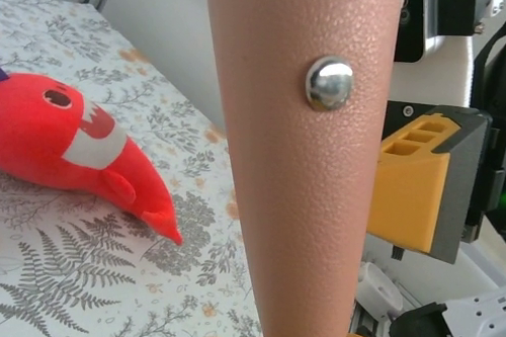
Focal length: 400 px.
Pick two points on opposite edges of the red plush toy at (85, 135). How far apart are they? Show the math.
Physical span ≈ 8.9 cm
Edges: (63, 188), (98, 105)
Span in the image = √((98 − 63)² + (188 − 105)²) = 90 px
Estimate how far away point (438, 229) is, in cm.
14.0
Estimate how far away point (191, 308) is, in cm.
42.7
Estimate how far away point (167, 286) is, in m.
0.42
